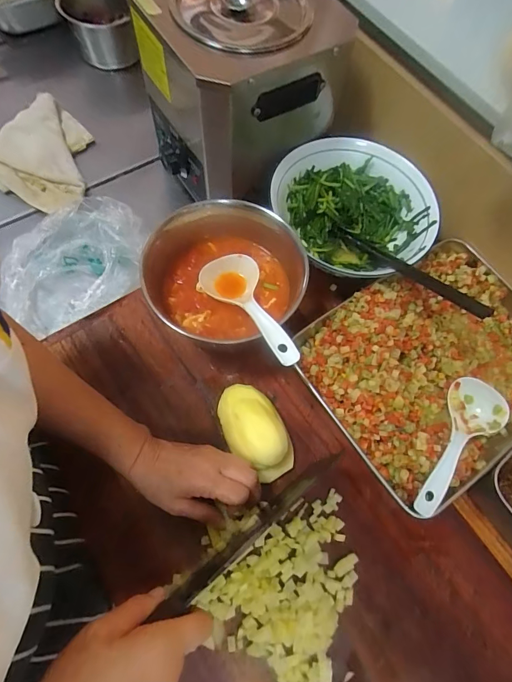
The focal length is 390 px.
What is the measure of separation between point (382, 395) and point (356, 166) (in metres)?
0.298

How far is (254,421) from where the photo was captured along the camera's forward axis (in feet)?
1.344

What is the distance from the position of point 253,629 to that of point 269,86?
514 mm

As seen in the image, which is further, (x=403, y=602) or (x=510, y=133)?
(x=403, y=602)

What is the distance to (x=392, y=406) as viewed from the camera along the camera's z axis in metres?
0.396

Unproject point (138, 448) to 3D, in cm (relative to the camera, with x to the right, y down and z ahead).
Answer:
(-11.2, 10.4, 37.2)

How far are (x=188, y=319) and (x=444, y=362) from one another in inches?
11.91

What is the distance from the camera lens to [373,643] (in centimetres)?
36.7

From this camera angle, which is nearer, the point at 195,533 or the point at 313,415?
the point at 195,533

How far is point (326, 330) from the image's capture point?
0.440 m

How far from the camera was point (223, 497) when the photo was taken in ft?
1.177

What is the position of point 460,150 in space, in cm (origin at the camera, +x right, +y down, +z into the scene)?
(22.8, -21.1, 43.5)

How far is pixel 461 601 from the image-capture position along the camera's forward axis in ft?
1.238

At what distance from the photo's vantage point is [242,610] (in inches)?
14.28

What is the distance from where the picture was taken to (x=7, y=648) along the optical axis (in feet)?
0.573

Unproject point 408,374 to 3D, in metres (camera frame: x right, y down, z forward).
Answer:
(0.175, 0.039, 0.436)

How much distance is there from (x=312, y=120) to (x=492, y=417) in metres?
0.396

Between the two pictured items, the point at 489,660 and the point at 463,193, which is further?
the point at 463,193

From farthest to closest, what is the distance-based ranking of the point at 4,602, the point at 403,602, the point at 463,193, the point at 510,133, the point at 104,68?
1. the point at 104,68
2. the point at 463,193
3. the point at 403,602
4. the point at 510,133
5. the point at 4,602

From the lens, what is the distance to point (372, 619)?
37.4 cm

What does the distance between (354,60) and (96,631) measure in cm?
51.2

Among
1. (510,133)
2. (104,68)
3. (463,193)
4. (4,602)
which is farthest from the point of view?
(104,68)

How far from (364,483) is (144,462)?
0.768ft
